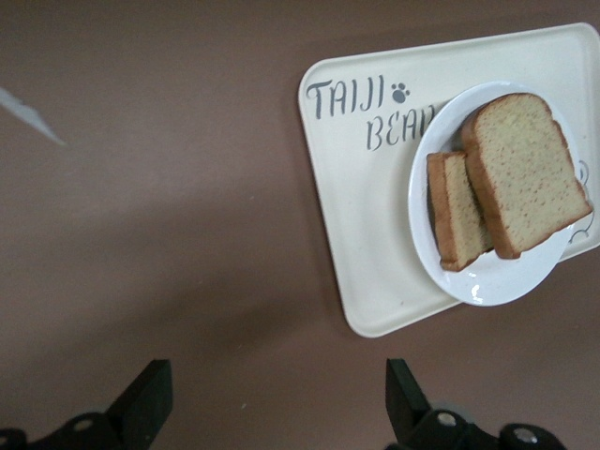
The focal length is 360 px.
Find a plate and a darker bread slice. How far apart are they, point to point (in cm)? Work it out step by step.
Plate: pixel (492, 281), depth: about 39.5 cm
Darker bread slice: pixel (530, 192), depth: about 33.9 cm
Offset in the image plane: about 9.2 cm
Depth offset = 39.5 - 33.9 = 5.6 cm
Total distance = sqrt(offset in the image plane^2 + depth offset^2) = sqrt(9.2^2 + 5.6^2) = 10.8 cm
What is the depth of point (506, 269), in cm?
40.7
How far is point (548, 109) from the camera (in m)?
0.349
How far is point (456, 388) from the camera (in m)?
0.412
